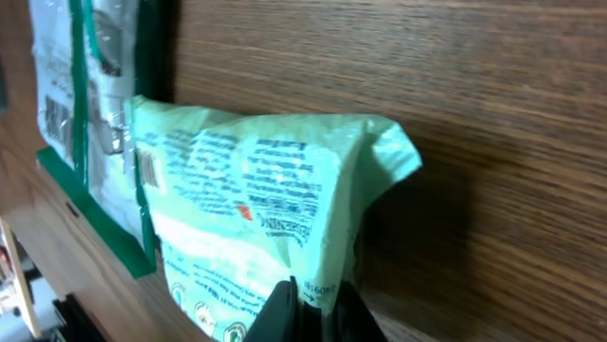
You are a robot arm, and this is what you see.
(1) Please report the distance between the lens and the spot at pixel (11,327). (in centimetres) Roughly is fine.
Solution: 191 centimetres from the camera.
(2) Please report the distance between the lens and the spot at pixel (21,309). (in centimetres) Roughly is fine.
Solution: 183 centimetres from the camera.
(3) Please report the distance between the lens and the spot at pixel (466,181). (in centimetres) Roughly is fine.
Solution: 8 centimetres from the camera.
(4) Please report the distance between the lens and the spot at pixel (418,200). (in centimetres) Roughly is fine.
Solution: 9 centimetres from the camera.
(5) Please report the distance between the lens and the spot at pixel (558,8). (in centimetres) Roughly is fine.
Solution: 6 centimetres from the camera.
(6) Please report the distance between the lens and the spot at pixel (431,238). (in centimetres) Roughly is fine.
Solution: 9 centimetres from the camera.
